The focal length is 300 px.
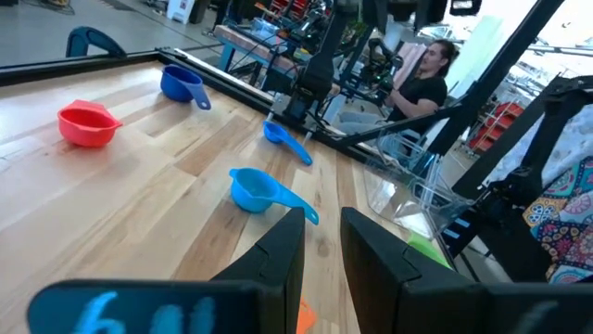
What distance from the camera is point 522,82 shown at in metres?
4.758

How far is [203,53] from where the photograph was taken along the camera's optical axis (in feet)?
14.186

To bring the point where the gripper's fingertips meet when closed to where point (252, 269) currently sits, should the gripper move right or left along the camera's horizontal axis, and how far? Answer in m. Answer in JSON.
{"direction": "left", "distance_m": 0.020}

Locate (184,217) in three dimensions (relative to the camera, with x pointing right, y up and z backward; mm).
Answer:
(-130, -55, -344)

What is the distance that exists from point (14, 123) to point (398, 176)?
1.825ft

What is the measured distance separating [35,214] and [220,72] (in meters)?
0.672

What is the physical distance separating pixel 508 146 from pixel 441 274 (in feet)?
13.007

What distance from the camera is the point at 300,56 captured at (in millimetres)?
1891

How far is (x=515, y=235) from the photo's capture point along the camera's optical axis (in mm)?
2701

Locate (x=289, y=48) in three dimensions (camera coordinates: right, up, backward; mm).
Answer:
(-55, 763, -1893)

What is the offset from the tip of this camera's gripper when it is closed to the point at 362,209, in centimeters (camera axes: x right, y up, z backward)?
(11.1, -5.6, -45.7)

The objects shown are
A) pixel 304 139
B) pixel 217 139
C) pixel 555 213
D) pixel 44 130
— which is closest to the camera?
pixel 44 130

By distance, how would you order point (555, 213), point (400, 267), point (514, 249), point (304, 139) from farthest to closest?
point (514, 249)
point (555, 213)
point (304, 139)
point (400, 267)

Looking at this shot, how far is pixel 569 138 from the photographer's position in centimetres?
259.8

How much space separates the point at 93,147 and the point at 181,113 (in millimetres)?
205

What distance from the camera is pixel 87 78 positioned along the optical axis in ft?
1.662

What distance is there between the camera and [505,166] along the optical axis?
319.3 centimetres

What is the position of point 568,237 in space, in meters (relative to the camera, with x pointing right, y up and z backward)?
(1.990, -0.503, -2.186)

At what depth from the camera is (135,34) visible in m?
3.688

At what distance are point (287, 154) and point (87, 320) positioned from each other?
1.915ft

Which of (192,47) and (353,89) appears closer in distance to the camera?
(353,89)

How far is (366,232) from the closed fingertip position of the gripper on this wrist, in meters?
0.027

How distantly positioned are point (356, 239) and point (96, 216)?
0.978 feet

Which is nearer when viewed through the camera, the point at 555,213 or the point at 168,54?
the point at 168,54

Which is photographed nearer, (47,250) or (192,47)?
(47,250)

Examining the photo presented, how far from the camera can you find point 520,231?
2.656 m

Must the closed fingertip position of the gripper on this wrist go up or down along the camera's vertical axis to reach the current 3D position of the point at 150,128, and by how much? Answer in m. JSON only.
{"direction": "up", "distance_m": 0.083}
